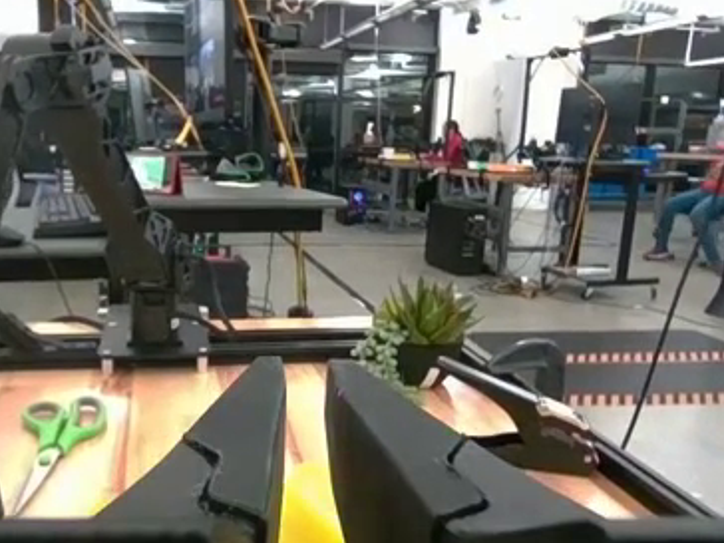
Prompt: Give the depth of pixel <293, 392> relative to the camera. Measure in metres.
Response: 0.69

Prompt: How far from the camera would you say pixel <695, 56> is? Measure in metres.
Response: 6.00

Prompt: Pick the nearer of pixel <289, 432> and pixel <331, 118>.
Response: pixel <289, 432>

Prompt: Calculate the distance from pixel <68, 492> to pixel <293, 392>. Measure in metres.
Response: 0.28

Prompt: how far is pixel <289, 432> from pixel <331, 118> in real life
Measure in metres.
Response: 5.38

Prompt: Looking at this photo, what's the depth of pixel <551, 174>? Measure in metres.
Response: 4.95

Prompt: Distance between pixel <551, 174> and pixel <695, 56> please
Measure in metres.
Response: 2.12

